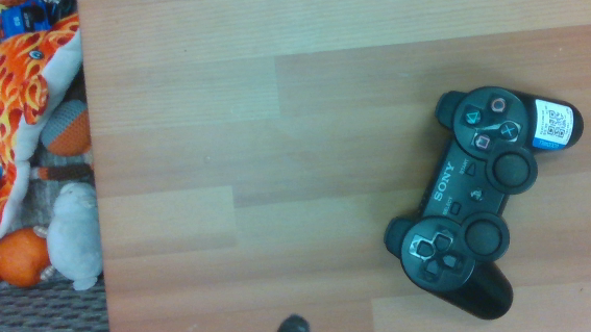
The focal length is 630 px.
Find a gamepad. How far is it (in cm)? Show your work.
Pixel: (448, 249)
Edge pixels: (437, 295), (520, 93)
Size in pixels = sqrt((520 - 437)^2 + (295 - 93)^2) = 218 px
Actual size ≈ 12.5 cm
Distance from the camera = focal length * actual size / size in pixels = 630 * 12.5 / 218 = 36.1 cm
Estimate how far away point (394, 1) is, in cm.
39.8
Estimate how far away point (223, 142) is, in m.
0.401
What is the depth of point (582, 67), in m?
0.395
